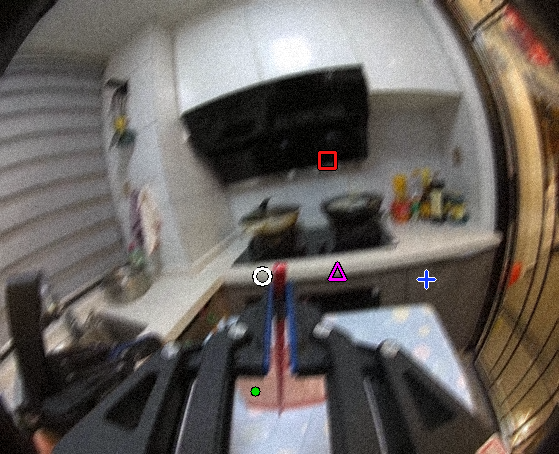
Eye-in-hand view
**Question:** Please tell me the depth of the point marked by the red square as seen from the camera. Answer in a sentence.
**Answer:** The distance between the lens and the point marked by the red square is 115.5 cm.

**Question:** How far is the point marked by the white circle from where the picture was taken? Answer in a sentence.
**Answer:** From where the picture was taken, the point marked by the white circle is about 86.7 cm away.

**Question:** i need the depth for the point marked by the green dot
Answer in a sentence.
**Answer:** In camera coordinates, the point marked by the green dot has a depth of 32.6 cm.

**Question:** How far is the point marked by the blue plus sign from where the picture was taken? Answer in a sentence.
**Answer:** The range from the camera to the point marked by the blue plus sign is 74.2 cm.

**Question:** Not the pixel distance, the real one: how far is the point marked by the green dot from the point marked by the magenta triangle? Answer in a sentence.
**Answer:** As the crow flies, the point marked by the green dot to the point marked by the magenta triangle is 56.2 cm.

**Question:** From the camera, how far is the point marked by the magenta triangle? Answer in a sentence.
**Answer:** In this image, the depth of the point marked by the magenta triangle is roughly 79.7 cm.

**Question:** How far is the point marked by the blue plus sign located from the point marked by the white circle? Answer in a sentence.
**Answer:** Taking depth into account, the point marked by the blue plus sign and the point marked by the white circle are 69.5 cm apart.

